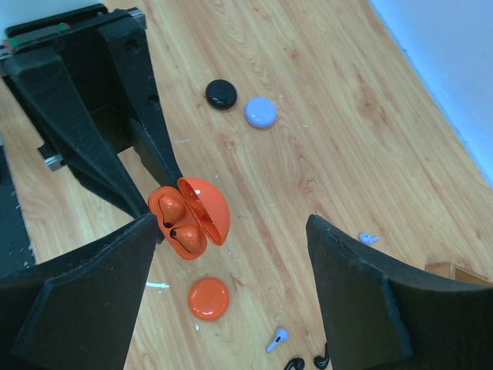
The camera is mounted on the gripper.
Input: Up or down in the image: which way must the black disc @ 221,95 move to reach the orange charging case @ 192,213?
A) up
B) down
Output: B
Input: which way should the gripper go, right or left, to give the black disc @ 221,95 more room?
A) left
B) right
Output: B
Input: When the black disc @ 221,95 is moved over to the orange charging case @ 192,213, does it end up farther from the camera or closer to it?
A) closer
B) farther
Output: A
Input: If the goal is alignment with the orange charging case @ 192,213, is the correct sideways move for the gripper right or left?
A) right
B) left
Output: B
